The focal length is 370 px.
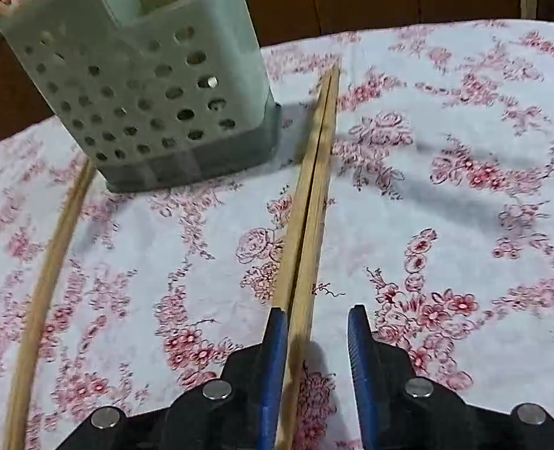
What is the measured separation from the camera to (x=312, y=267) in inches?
6.27

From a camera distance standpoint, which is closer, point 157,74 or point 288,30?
point 157,74

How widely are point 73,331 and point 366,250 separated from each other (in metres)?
0.16

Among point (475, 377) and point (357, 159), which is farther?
point (357, 159)

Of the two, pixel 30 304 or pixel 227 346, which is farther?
pixel 30 304

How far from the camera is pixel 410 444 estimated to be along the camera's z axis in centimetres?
6.2

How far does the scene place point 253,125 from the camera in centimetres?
19.9

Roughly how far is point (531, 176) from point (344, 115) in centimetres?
11.9

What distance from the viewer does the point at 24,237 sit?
0.25 metres

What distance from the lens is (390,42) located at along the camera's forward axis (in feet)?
0.88

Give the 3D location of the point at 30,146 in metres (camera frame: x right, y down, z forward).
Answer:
(-0.293, -0.091, 0.361)

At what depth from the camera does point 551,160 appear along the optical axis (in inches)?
6.26

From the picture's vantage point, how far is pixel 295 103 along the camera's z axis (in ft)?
0.80

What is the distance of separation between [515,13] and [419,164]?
4.671ft

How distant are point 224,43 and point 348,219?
103mm

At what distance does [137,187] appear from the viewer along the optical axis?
23.3 centimetres

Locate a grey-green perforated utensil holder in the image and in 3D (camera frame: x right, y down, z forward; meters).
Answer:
(151,94), at (-0.066, -0.067, 0.175)

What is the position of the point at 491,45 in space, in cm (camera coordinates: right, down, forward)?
(17.0, -14.8, 23.9)
